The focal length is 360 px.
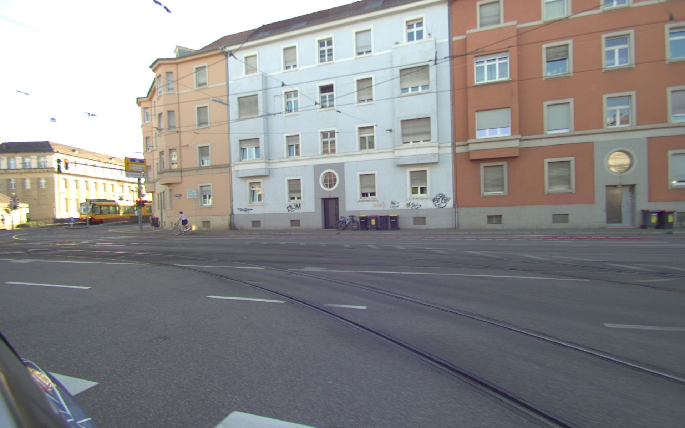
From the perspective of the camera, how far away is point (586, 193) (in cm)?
2083

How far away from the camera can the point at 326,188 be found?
2716 cm

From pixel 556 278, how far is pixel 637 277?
1.51m

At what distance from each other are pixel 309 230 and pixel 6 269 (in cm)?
1830

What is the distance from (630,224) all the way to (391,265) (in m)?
19.1

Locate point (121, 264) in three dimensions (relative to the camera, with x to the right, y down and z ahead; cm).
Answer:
(-676, 159, 1116)

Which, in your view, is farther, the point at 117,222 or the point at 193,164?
the point at 117,222

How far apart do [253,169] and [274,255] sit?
17.4m

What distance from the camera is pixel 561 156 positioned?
2128cm

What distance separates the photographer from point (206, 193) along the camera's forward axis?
31317 millimetres

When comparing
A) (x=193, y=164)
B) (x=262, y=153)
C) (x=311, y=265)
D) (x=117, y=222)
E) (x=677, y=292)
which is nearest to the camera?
(x=677, y=292)

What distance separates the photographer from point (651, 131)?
64.5 ft

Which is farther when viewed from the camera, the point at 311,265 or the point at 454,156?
the point at 454,156

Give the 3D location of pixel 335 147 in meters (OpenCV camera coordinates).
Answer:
(-0.15, -4.99, 27.93)

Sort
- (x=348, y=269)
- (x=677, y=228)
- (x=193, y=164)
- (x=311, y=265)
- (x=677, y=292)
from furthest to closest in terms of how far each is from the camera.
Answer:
1. (x=193, y=164)
2. (x=677, y=228)
3. (x=311, y=265)
4. (x=348, y=269)
5. (x=677, y=292)

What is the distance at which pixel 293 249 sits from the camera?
14301mm

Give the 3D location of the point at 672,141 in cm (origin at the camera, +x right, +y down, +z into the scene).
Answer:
(1829, -377, 1940)

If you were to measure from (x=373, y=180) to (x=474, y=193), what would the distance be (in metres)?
6.89

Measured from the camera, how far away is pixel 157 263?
36.5 ft

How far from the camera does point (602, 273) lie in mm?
7271

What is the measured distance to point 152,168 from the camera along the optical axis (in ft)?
137

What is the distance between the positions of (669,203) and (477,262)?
17.7 metres
